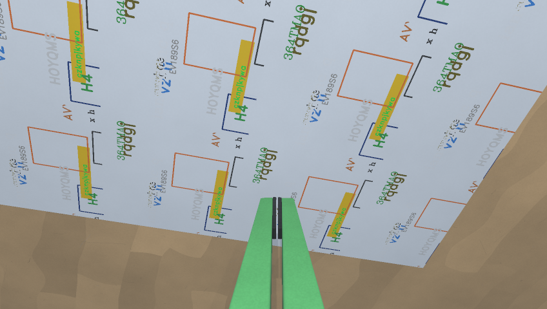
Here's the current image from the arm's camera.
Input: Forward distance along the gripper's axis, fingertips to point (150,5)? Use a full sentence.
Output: Projected onto the approach axis, the distance from the fingertips to point (150,5) comes to 0.042 metres.
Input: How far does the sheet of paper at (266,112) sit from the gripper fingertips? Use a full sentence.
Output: Measured from the fingertips, the sheet of paper at (266,112) is 0.050 metres away.
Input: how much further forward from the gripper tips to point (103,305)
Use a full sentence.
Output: For the fingertips to be even with point (103,305), the arm must advance 0.041 metres.
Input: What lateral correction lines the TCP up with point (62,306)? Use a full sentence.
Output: The lateral shift required before the jaws line up with point (62,306) is 0.167 metres to the left.
